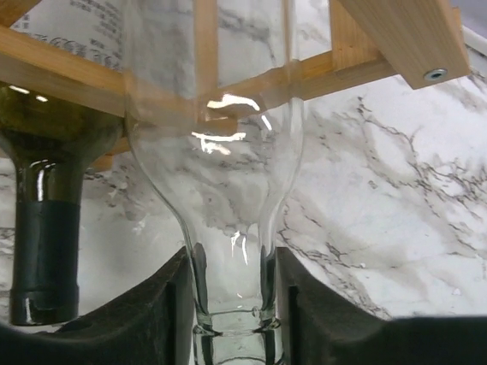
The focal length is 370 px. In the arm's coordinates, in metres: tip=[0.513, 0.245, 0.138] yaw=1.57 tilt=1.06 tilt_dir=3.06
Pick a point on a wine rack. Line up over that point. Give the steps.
Wine rack: pixel (396, 38)
Spot straight below the gripper: (238, 254)
Offset right in the image ≈ 0.037 m
Offset up in the image ≈ 0.057 m
Image right, in the arm's axes = (cos(yaw), sin(yaw)) = (cos(1.57), sin(1.57)) = (0.001, 1.000)
Image up, in the arm's axes = (-sin(yaw), cos(yaw)) = (-1.000, 0.001)
Move = offset right × image right + offset up × image up = 0.037 × (0.001, 1.000) + 0.057 × (-1.000, 0.001) = (-0.057, 0.037) m
New position = tip + move = (0.513, 0.245) + (-0.057, 0.037) = (0.456, 0.282) m
Length of the move = √((-0.057)² + 0.037²) = 0.068 m
Lined up before moving (within 0.02 m)? 0.068 ≥ 0.02, so no
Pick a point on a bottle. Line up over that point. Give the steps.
Bottle: pixel (53, 134)
Spot straight below the gripper: (238, 254)
Offset right in the image ≈ -0.084 m
Offset up in the image ≈ 0.056 m
Image right, in the arm's axes = (cos(yaw), sin(yaw)) = (cos(1.57), sin(1.57)) = (0.001, 1.000)
Image up, in the arm's axes = (-sin(yaw), cos(yaw)) = (-1.000, 0.001)
Move = offset right × image right + offset up × image up = -0.084 × (0.001, 1.000) + 0.056 × (-1.000, 0.001) = (-0.056, -0.084) m
New position = tip + move = (0.513, 0.245) + (-0.056, -0.084) = (0.457, 0.161) m
Length of the move = √((-0.056)² + (-0.084)²) = 0.101 m
Lined up before moving (within 0.02 m)? 0.101 ≥ 0.02, so no
